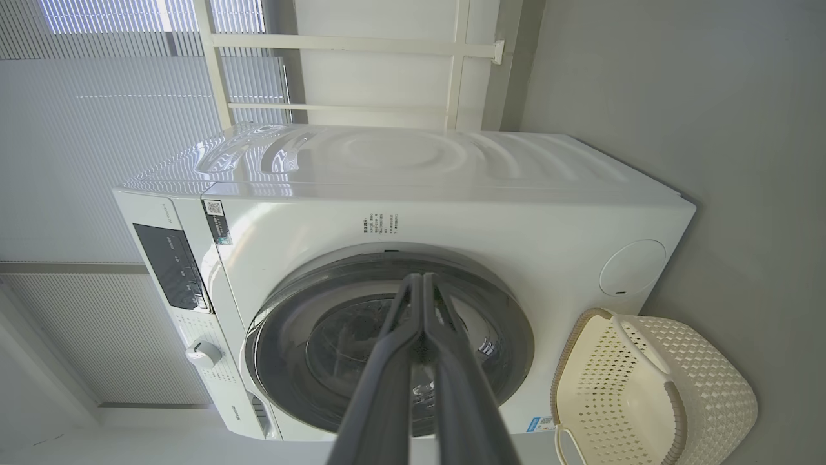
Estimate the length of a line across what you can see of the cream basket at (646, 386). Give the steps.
Actual span ≈ 30.1 cm
Endpoints: (551, 386), (750, 386)
Apparent span = 750 - 551 = 199 px
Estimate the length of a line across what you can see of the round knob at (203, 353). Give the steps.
Actual span ≈ 5.2 cm
Endpoints: (192, 342), (215, 365)
Apparent span = sqrt((215 - 192)^2 + (365 - 342)^2) = 33 px
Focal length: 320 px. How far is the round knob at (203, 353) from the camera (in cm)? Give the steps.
Distance = focal length * actual span / apparent span = 320 * 5.2 / 33 = 50.4 cm
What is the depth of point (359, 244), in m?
0.421
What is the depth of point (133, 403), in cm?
181.0
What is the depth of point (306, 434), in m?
0.632
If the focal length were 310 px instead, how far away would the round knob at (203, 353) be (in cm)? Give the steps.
Distance = focal length * actual span / apparent span = 310 * 5.2 / 33 = 48.8 cm
